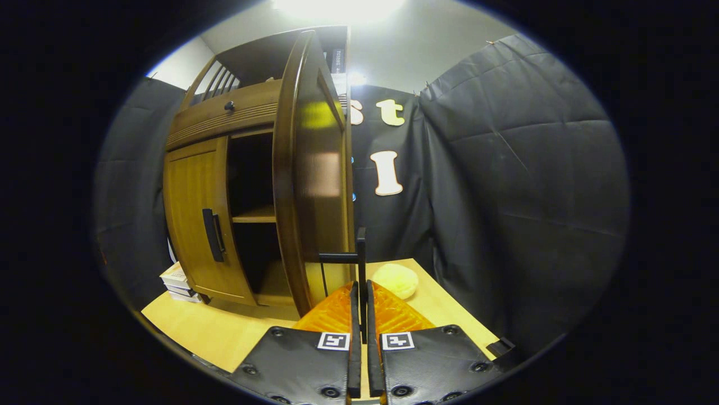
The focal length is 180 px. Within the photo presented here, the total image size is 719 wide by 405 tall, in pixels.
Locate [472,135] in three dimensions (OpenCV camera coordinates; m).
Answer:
(0.544, -0.390, 0.687)

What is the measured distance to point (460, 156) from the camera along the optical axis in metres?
0.800

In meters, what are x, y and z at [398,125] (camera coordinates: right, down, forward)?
(0.276, -0.669, 1.160)

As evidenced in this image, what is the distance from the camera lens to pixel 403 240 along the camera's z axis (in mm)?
1216

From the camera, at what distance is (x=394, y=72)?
4.001 feet

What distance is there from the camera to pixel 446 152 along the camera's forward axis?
93.1 cm

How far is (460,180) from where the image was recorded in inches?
33.67

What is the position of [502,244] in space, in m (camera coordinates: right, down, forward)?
(0.611, 0.185, 0.583)

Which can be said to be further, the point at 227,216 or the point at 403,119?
the point at 403,119

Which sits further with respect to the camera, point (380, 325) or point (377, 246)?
point (377, 246)

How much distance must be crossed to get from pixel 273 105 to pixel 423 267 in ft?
4.136

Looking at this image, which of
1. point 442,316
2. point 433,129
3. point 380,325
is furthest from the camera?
point 433,129

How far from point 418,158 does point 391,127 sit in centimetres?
31.4

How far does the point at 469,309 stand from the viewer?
69.5 centimetres

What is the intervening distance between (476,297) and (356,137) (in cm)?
130.2

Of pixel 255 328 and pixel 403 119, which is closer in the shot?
pixel 255 328

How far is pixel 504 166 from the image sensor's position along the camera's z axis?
0.540m

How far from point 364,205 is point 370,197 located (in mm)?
73

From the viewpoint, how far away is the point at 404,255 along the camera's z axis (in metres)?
1.233

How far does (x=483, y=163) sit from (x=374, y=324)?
846mm

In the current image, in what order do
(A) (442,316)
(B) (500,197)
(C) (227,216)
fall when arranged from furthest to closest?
(B) (500,197)
(A) (442,316)
(C) (227,216)

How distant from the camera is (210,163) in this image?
1.000 feet

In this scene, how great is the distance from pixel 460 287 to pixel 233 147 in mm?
1198
